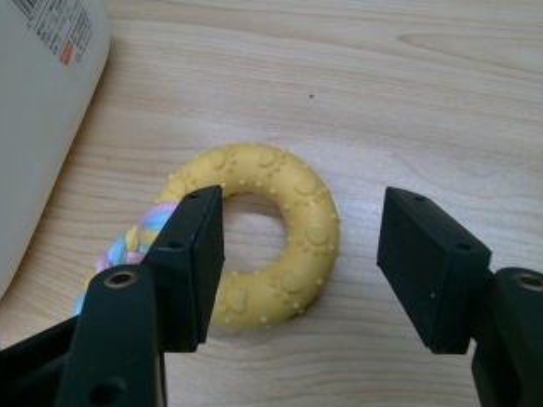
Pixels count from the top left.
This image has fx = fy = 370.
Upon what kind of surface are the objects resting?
A light wood-grain surface

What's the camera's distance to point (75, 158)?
About 167 millimeters from the camera.

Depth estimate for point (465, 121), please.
About 156 millimeters.

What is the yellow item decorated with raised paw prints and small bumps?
It is a ring-shaped toy, apparently a chew toy for a pet.

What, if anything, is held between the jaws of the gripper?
Nothing; the jaws are open

